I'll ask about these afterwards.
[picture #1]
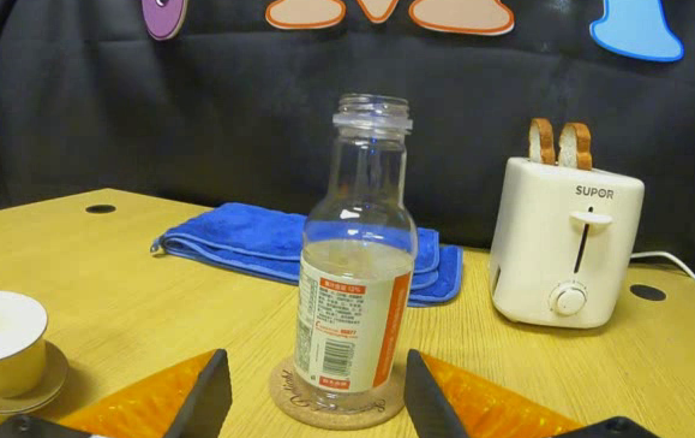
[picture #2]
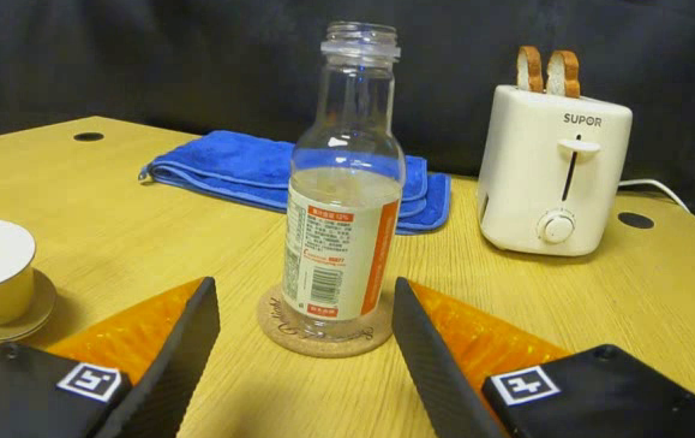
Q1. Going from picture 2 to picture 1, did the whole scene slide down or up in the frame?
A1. down

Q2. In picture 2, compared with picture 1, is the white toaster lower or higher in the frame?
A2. higher

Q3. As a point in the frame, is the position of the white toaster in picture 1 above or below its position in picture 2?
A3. below

